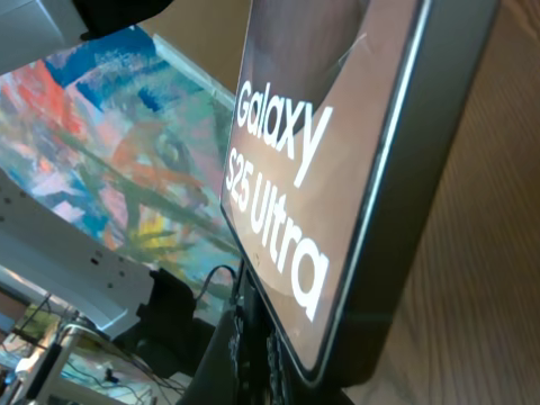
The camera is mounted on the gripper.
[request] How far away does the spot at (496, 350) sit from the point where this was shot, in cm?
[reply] It's about 25.6 cm away.
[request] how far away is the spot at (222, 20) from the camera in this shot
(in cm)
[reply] The camera is 70.6 cm from the spot at (222, 20).
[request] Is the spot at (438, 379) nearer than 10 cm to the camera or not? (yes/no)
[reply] no
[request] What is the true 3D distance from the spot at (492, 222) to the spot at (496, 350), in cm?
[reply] Around 10.5 cm, point to point.
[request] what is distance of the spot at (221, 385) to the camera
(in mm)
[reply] Approximately 63 mm.
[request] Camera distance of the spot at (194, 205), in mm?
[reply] Looks like 1115 mm.
